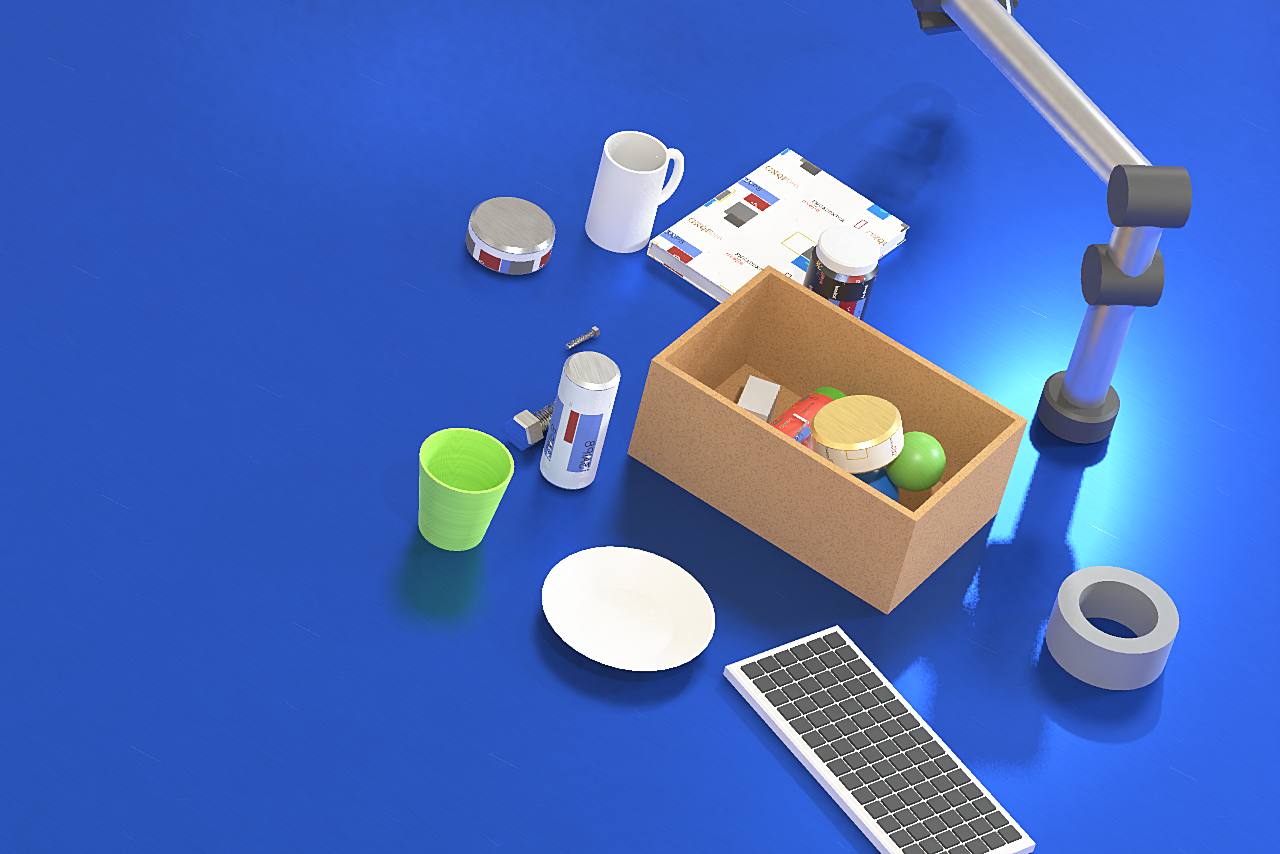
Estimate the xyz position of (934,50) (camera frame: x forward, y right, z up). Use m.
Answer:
(5.467, 0.312, 0.398)

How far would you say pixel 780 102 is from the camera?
17.545 ft

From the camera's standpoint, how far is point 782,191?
17.090 ft

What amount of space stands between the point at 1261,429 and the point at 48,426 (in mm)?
1208

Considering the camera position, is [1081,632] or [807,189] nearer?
[1081,632]

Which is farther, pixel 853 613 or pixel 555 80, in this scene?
pixel 555 80

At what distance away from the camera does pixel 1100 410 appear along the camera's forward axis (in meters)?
5.023

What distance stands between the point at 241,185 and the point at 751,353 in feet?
1.743

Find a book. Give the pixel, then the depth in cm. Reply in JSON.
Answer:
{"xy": [768, 226], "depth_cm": 516.3}

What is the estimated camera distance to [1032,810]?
464.3 centimetres

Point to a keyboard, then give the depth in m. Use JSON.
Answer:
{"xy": [873, 750], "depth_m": 4.636}

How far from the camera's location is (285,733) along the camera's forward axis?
4534 millimetres

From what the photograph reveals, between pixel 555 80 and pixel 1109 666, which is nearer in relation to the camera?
pixel 1109 666

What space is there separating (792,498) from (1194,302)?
0.636 metres

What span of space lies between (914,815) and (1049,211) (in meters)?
0.925

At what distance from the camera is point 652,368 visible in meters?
4.822

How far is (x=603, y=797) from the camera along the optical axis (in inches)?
179.17

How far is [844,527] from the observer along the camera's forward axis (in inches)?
188.05

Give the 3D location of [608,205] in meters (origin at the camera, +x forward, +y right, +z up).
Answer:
(5.083, -0.031, 0.218)
